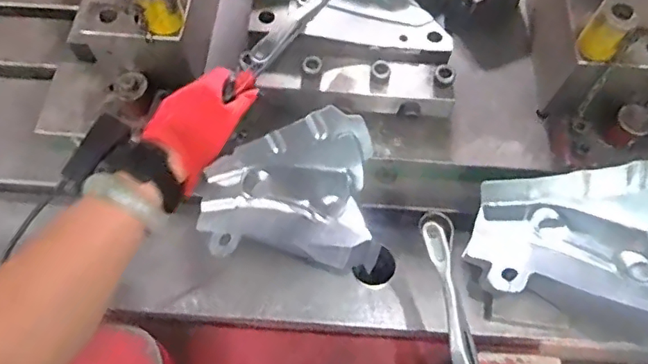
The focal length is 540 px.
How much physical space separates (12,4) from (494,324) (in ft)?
2.491

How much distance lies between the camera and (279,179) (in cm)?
61.1

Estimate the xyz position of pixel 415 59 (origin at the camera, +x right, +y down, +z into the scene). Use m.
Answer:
(0.110, -0.148, 0.639)

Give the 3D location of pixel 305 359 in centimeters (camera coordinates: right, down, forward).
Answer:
(-2.2, 20.3, 63.8)

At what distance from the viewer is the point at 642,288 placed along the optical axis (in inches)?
20.47

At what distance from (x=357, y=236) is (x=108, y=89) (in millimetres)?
358

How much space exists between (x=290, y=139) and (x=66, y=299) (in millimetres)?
296

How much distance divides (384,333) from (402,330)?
2.1cm

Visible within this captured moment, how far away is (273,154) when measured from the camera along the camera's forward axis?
23.49 inches

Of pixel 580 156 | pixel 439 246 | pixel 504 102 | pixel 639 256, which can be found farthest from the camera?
pixel 504 102

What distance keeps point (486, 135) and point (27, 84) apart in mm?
642

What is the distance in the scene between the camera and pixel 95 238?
0.380 metres

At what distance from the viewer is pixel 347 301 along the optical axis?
1.993ft

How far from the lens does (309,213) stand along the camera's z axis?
1.874ft

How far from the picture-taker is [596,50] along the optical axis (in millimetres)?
547

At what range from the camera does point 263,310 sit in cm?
60.8

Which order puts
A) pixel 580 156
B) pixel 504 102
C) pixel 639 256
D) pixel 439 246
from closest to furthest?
pixel 439 246, pixel 639 256, pixel 580 156, pixel 504 102

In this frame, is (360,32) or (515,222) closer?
(515,222)

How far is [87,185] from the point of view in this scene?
42.2 cm

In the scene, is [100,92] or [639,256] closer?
[639,256]

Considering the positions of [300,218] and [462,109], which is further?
[462,109]

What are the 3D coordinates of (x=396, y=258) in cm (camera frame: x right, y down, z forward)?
(8.4, 8.8, 63.7)

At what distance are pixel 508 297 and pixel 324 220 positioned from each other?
211 mm
